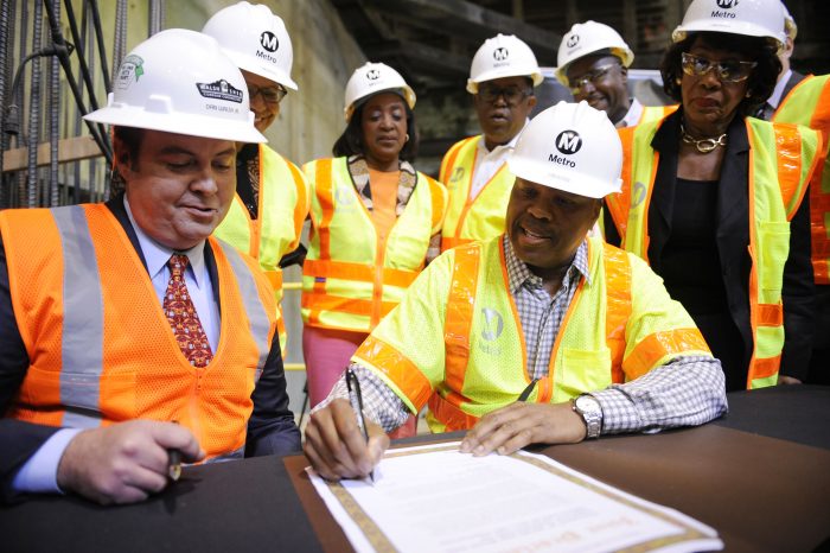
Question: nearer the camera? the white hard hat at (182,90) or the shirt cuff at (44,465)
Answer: the shirt cuff

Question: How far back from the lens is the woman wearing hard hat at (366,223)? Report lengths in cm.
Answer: 214.6 cm

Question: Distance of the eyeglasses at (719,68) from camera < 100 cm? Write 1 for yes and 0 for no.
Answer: 0

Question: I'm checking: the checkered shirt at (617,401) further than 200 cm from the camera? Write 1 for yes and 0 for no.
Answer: 0

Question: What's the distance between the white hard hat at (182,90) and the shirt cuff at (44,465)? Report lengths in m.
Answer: 0.536 m

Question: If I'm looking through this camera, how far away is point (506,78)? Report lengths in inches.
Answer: 91.6 in

